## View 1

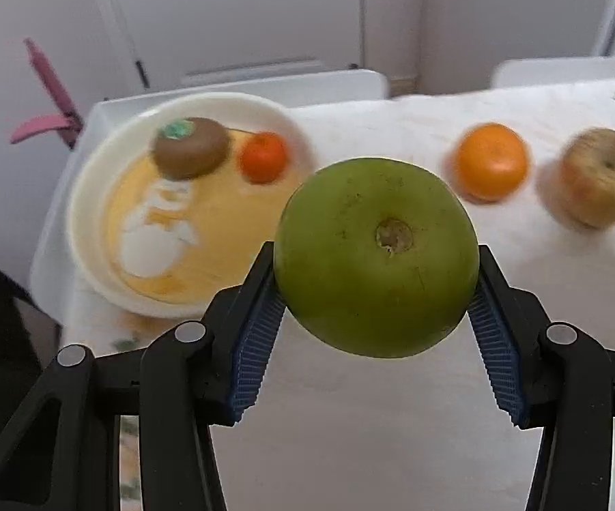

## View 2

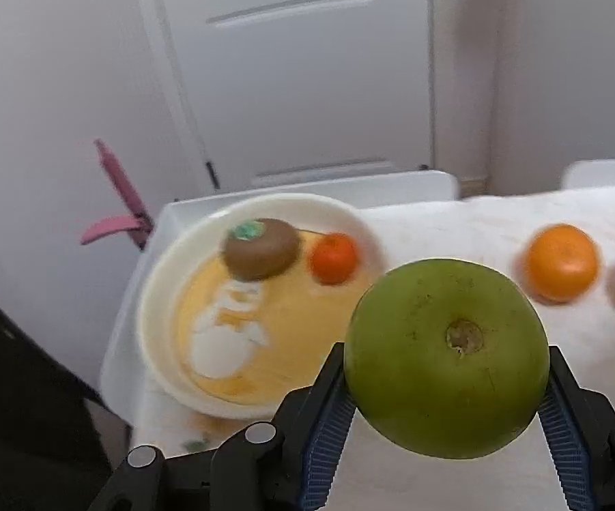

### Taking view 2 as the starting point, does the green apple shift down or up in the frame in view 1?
Up

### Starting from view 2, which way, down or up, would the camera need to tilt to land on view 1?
Down

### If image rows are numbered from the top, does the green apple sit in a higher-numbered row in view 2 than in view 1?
Yes

